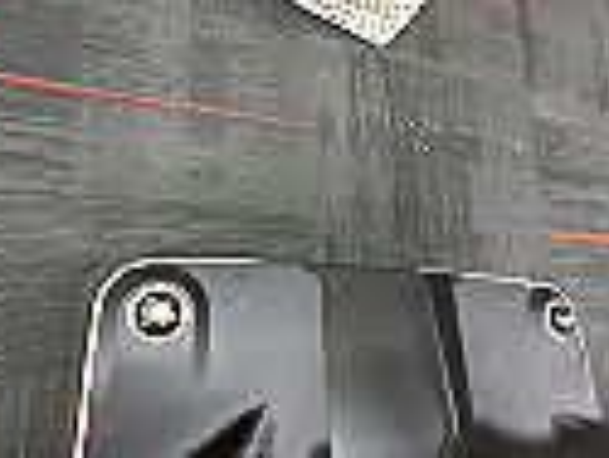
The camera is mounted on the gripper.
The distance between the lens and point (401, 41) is 38.9 inches.
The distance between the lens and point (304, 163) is 32.7 inches.
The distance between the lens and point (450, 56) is 40.8 inches.
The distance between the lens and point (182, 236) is 28.3 inches.
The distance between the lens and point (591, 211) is 43.6 inches.
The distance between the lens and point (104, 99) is 28.2 inches.
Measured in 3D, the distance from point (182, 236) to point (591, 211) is 40.6 inches.
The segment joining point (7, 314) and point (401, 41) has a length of 35.7 inches.
